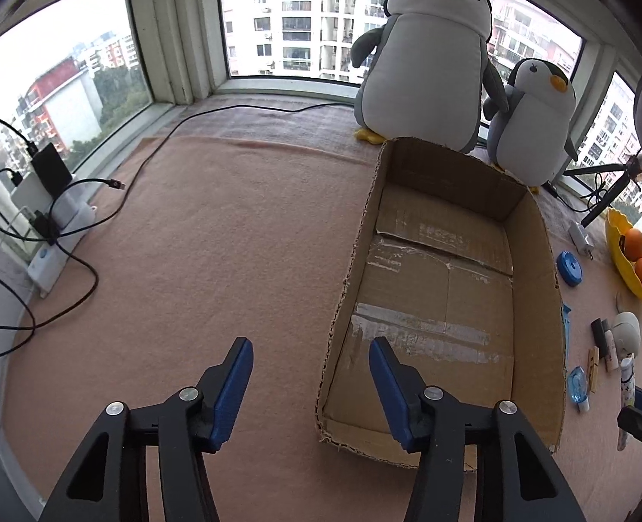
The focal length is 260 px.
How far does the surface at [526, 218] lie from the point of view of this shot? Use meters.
Roughly 0.210 m
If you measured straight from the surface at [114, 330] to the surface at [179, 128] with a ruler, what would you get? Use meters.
Roughly 0.335 m
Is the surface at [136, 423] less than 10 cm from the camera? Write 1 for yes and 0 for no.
1
